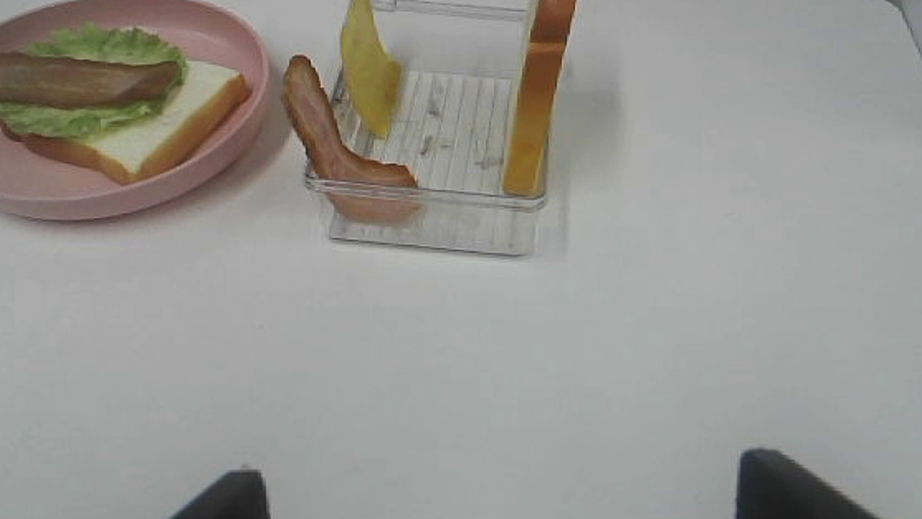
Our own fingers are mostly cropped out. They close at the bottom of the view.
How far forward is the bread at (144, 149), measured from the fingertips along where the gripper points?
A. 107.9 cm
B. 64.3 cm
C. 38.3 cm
C.
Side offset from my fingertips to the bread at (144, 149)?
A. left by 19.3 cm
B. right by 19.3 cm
A.
